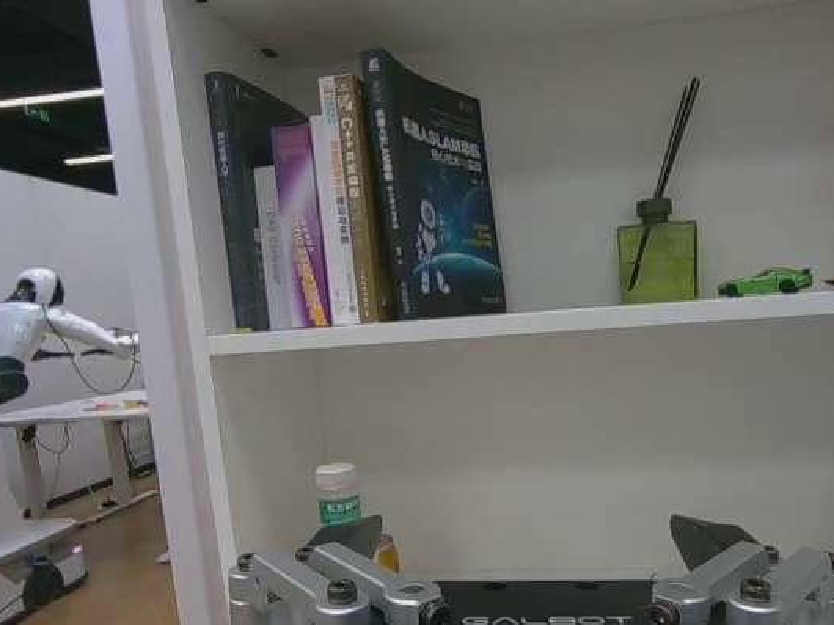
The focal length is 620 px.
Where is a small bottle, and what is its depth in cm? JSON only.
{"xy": [658, 270], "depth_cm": 71.1}
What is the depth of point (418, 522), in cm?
83.5
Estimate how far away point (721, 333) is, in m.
0.691
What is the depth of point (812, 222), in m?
0.718
